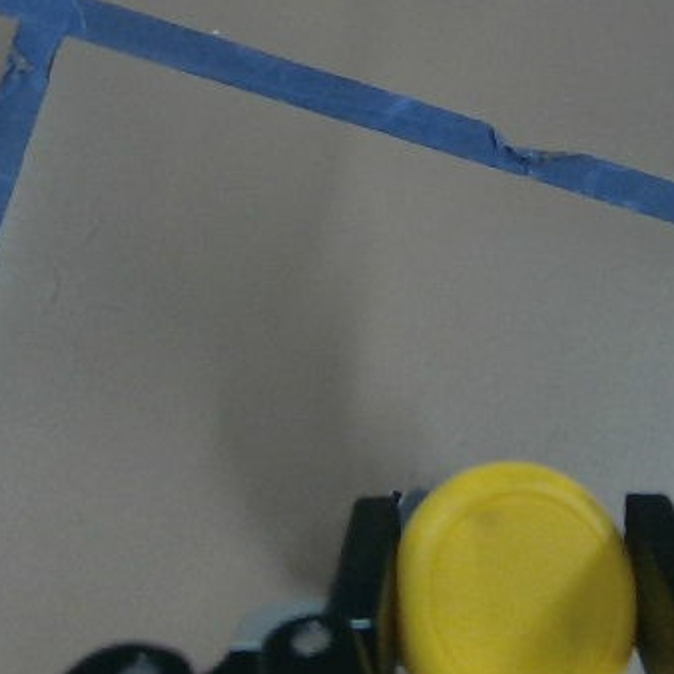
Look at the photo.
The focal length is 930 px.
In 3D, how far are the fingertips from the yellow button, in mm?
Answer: 11 mm
